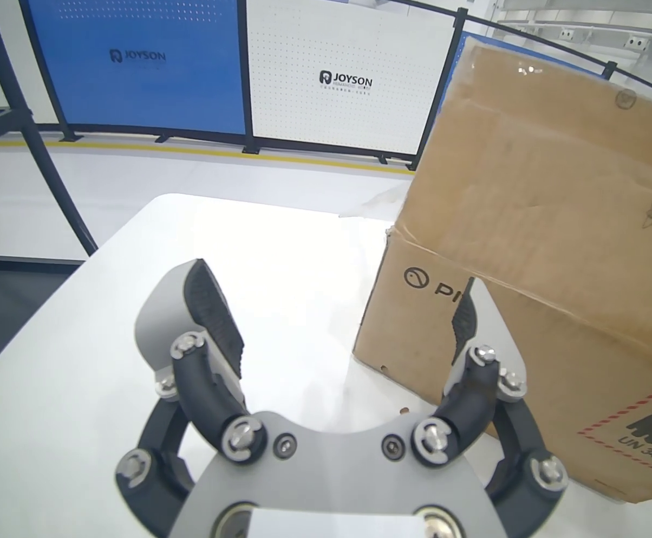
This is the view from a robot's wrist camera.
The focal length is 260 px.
1. Is pixel column 164, row 341 more distant from the camera than 4 centimetres? True or false?
True.
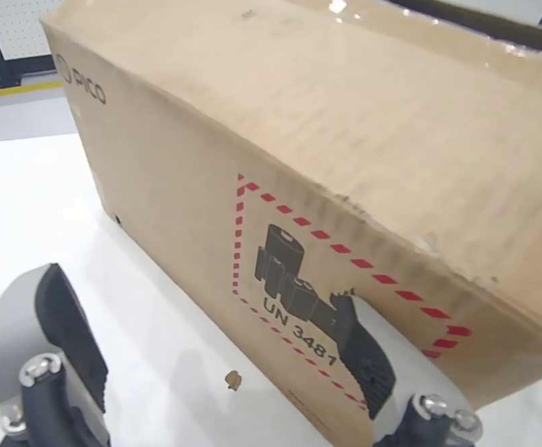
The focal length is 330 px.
2. Is pixel column 461, row 76 more distant from the camera than 30 centimetres? True or false?
False.
